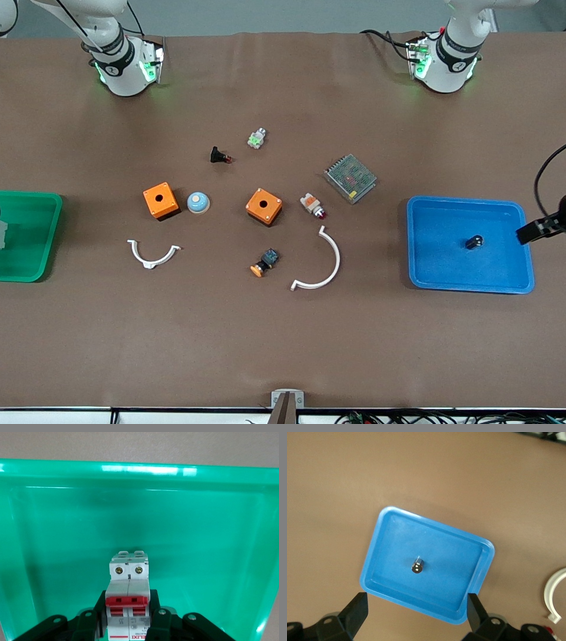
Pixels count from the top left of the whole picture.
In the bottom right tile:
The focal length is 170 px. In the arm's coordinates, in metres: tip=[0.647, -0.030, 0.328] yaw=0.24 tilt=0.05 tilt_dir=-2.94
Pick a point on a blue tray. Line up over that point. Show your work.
Blue tray: at (452, 558)
Spot straight below the gripper: (430, 549)
Offset right in the picture ~ 0.064 m
Offset up in the picture ~ -0.027 m
Picture right, in the arm's axes = (cos(yaw), sin(yaw)) = (cos(0.24), sin(0.24)) = (0.971, 0.238)
Picture up, in the arm's axes = (-sin(yaw), cos(yaw)) = (-0.238, 0.971)
Move = offset right * picture right + offset up * picture up = 0.064 * (0.971, 0.238) + (-0.027) * (-0.238, 0.971) = (0.069, -0.011) m
New position = tip + move = (0.647, -0.030) + (0.069, -0.011) = (0.716, -0.041) m
Length of the move = sqrt(0.069**2 + (-0.011)**2) = 0.070 m
Lined up before moving (within 0.02 m)? 0.070 >= 0.02, so no
